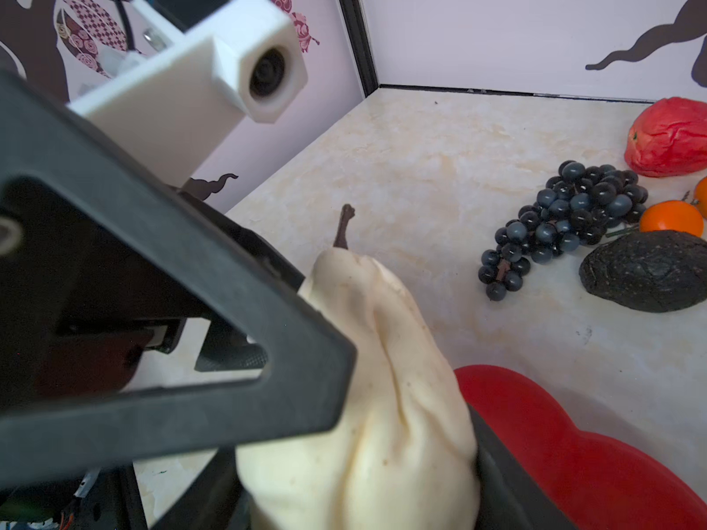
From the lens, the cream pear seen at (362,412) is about 6.6 cm away.
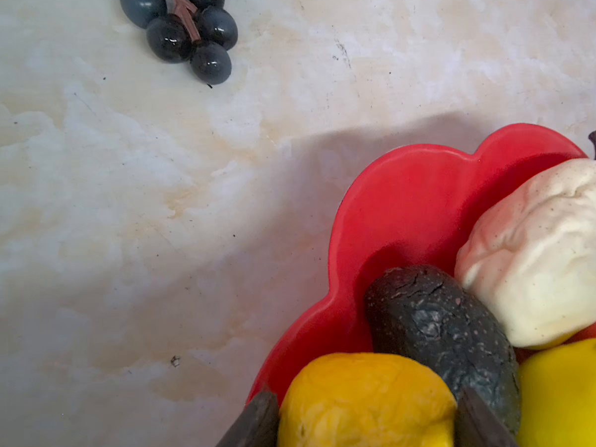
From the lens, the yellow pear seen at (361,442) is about 7.4 cm away.
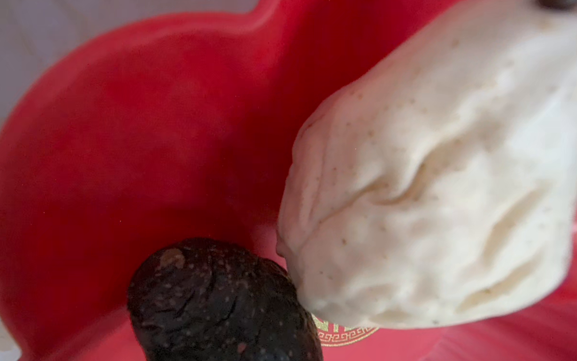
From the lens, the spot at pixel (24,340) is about 6.4 cm away.
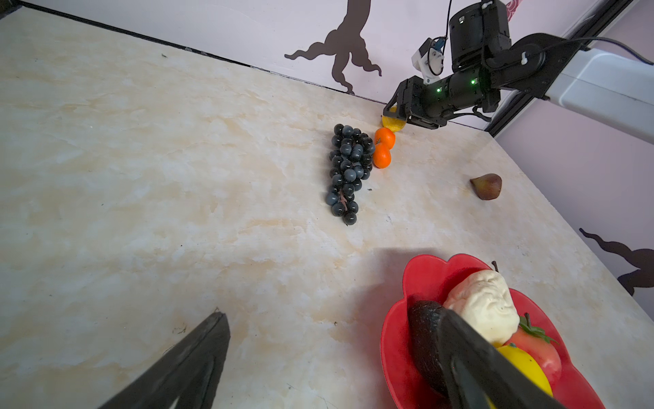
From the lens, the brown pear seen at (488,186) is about 47.2 cm away.
